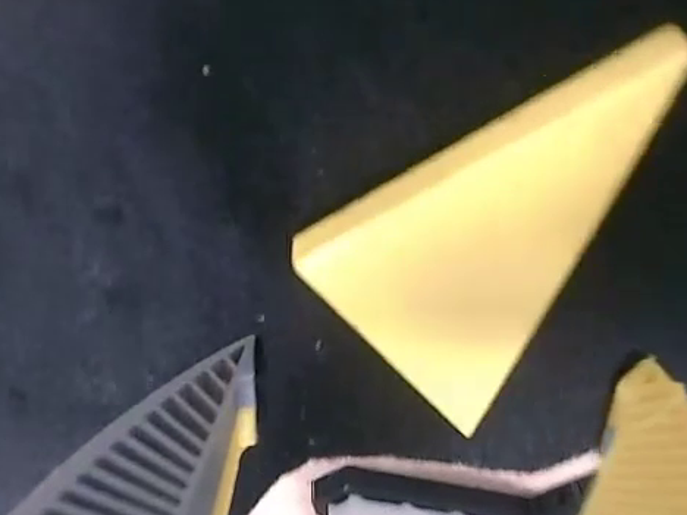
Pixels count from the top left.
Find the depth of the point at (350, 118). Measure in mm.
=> About 107 mm.
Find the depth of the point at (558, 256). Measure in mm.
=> About 125 mm.
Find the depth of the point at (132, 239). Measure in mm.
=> About 120 mm.
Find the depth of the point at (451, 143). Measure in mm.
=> About 112 mm.
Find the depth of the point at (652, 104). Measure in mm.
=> About 105 mm.
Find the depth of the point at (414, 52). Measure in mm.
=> About 101 mm.
